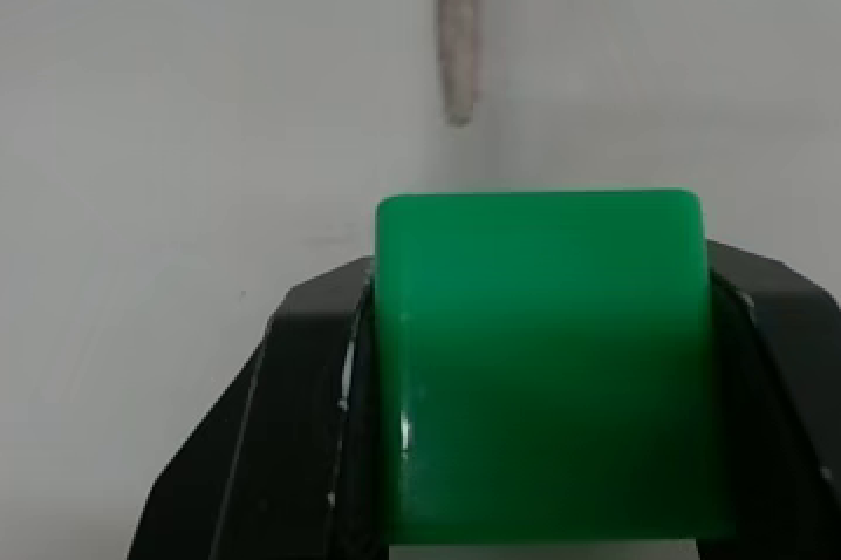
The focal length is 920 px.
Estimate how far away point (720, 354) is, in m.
0.077
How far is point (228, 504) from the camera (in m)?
0.062
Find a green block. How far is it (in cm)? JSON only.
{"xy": [542, 319], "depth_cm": 7.7}
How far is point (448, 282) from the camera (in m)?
0.079
